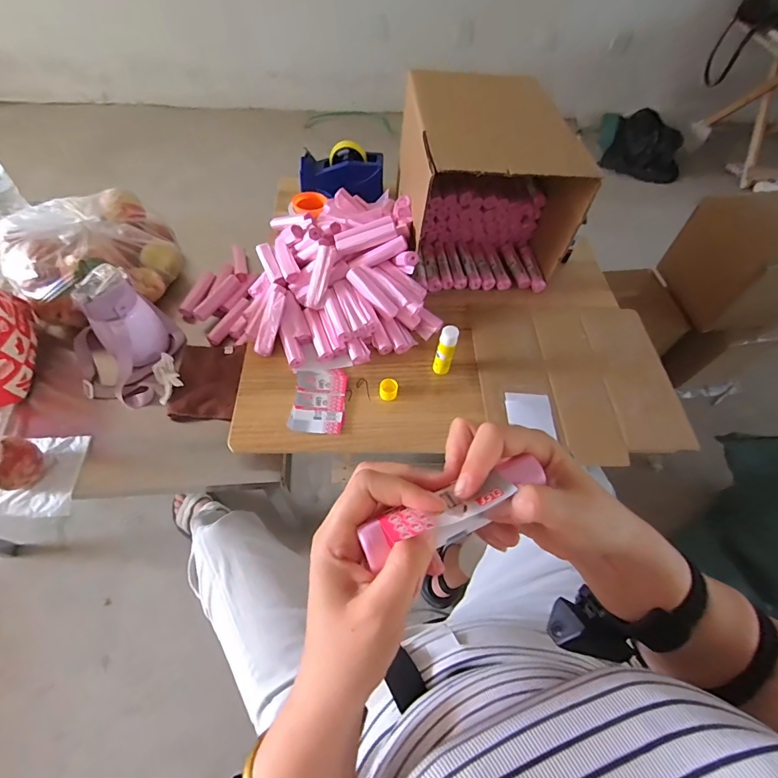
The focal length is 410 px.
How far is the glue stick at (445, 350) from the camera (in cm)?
72.4
